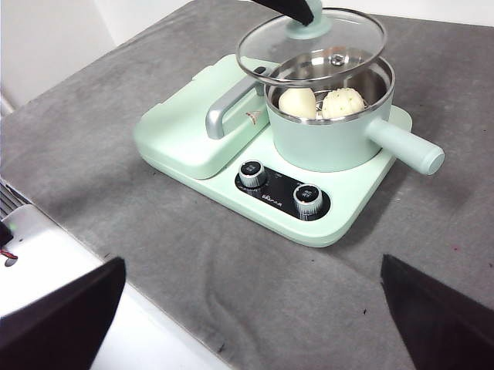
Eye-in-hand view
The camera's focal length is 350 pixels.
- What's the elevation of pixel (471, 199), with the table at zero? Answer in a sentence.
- It's 0 centimeters up.
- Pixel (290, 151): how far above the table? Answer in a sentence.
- It's 8 centimeters up.
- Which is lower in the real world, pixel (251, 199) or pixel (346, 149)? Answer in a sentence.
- It's pixel (251, 199).
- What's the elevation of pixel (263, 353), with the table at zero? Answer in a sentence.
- It's 0 centimeters up.
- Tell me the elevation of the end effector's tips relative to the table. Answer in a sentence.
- I'd estimate 28 centimeters.
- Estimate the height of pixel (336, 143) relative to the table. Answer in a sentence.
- It's 10 centimeters up.
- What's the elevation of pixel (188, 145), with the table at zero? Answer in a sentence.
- Its height is 9 centimeters.
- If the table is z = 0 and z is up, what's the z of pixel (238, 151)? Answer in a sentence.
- It's 6 centimeters up.
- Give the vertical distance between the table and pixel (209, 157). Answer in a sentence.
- It's 8 centimeters up.
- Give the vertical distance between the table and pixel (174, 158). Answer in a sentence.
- Its height is 8 centimeters.
